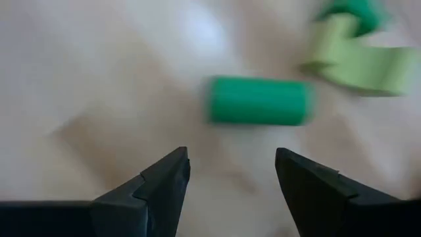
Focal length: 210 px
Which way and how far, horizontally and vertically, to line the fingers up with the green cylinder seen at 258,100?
0.014 m to the right and 0.023 m up
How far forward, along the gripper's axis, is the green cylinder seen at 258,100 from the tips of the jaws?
0.024 m
